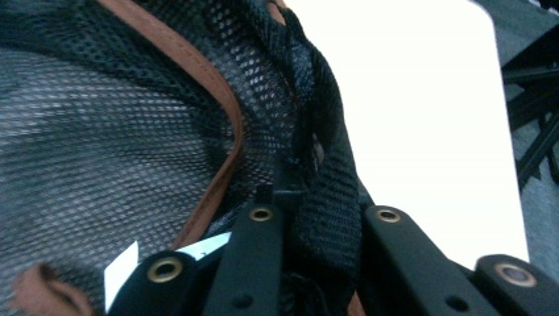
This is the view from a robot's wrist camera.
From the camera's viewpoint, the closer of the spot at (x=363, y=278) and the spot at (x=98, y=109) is the spot at (x=363, y=278).
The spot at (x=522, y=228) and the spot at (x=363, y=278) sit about 177 mm from each other.
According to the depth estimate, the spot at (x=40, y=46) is 145 mm from the camera.
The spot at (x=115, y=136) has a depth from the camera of 139 mm.
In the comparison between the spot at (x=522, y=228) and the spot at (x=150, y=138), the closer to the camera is the spot at (x=150, y=138).
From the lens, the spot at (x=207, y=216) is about 126 mm away.
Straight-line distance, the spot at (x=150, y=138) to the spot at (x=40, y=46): 74 mm.
